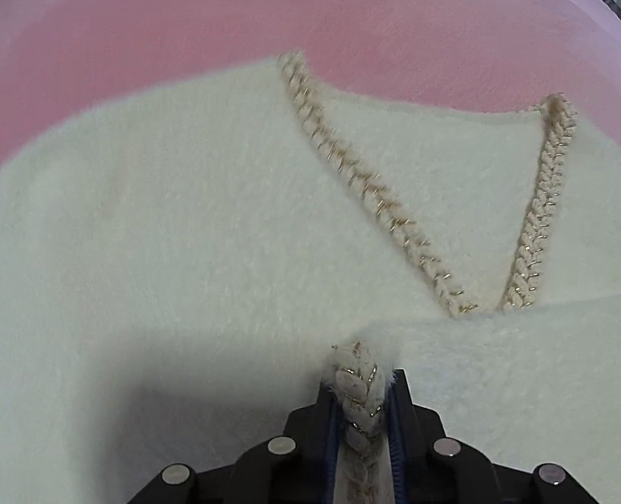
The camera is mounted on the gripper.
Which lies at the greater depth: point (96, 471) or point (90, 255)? Point (90, 255)
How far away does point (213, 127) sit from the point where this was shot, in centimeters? 17.8 cm
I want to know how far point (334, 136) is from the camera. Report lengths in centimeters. 18.2 cm
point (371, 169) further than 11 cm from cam Yes
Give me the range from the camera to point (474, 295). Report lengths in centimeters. 15.5 cm
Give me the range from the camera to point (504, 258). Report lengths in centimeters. 16.4 cm
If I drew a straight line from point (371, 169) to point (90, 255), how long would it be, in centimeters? 15.0 cm
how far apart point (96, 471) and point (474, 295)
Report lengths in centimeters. 20.3 cm
